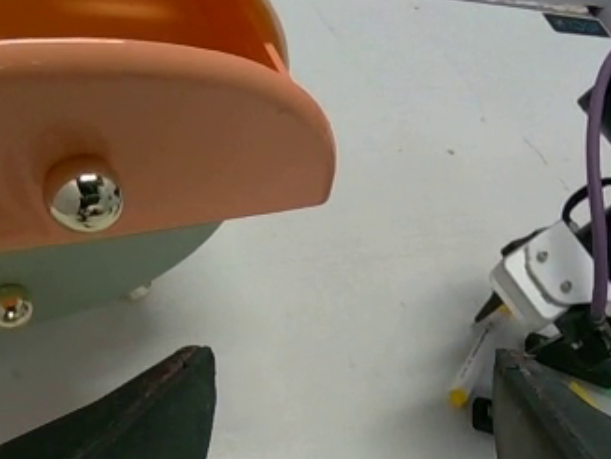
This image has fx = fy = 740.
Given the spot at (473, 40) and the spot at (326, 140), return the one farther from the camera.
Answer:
The spot at (473, 40)
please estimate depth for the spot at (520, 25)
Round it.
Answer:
About 0.85 m
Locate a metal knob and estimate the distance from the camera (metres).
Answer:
(88, 198), 0.22 m
